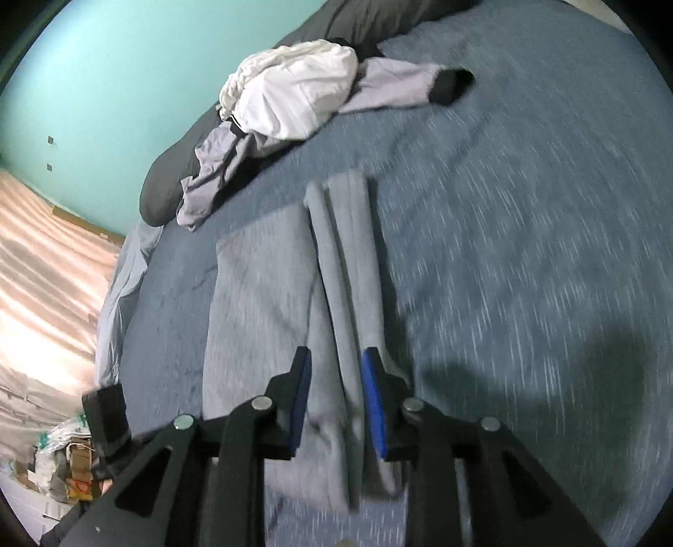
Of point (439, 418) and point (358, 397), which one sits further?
point (358, 397)

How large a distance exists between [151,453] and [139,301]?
112.9 cm

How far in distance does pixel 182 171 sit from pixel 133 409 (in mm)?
851

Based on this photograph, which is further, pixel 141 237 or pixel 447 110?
pixel 141 237

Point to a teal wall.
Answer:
(104, 75)

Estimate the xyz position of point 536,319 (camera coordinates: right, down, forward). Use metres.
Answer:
(0.123, 0.017, 0.123)

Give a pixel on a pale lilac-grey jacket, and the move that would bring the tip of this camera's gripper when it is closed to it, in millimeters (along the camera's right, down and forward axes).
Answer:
(390, 87), offset (84, -351, 172)

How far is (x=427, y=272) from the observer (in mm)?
190

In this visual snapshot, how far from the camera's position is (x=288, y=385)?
89 millimetres

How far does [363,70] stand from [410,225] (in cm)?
37.6

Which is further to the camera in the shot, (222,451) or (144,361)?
(144,361)

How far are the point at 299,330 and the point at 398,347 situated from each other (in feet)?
0.27

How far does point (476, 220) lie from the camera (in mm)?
175

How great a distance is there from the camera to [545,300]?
4.84 inches

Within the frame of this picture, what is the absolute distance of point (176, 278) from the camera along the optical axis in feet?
1.97

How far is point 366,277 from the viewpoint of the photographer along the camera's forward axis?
203 mm

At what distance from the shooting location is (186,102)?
0.75 meters

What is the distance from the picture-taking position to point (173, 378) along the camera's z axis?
41.5 cm

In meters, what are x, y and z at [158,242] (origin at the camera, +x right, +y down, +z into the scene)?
(-0.871, -0.239, 1.043)
